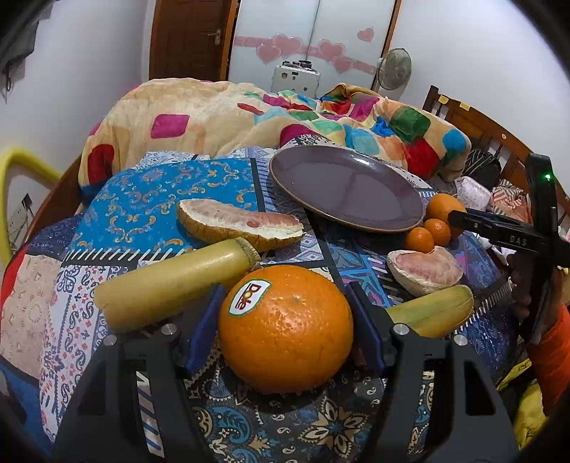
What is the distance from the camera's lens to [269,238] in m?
0.159

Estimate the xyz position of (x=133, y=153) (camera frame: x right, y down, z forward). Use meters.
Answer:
(-0.363, -0.182, 0.408)

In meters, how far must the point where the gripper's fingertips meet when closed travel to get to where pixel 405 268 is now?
0.094

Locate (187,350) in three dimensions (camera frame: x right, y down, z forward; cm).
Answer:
(-3.4, 4.2, 6.3)

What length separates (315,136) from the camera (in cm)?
43.0

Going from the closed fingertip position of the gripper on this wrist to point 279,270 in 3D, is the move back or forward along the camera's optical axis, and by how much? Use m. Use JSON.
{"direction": "back", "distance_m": 0.027}

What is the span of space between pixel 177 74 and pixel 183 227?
262.9cm

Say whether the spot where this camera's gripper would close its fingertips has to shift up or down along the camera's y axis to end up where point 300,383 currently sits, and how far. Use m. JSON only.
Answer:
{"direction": "down", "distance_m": 0.027}

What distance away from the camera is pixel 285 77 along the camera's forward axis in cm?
138.1

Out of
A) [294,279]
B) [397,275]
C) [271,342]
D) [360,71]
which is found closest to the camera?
[271,342]

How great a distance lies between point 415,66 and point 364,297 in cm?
215.7

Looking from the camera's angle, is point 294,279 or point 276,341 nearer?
point 276,341

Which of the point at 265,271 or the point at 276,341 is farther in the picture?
the point at 265,271

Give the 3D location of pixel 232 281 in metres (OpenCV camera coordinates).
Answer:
(-0.032, 0.030, 0.124)

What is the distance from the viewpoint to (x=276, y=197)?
0.758 ft

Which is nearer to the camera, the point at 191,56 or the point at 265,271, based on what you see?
the point at 265,271

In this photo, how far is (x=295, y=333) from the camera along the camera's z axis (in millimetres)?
76

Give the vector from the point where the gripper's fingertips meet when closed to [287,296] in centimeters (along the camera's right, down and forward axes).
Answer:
(0.1, -0.7, -4.3)

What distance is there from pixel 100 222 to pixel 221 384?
0.624ft

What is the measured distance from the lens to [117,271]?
0.131 metres

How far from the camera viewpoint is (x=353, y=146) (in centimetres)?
55.5

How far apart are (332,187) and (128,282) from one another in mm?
228

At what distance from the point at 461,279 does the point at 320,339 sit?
0.692 ft

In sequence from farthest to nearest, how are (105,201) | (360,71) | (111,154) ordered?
(360,71), (111,154), (105,201)

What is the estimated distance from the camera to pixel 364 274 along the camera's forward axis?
0.554ft

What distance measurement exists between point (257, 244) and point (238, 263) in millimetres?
34

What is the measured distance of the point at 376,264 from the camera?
0.180 meters
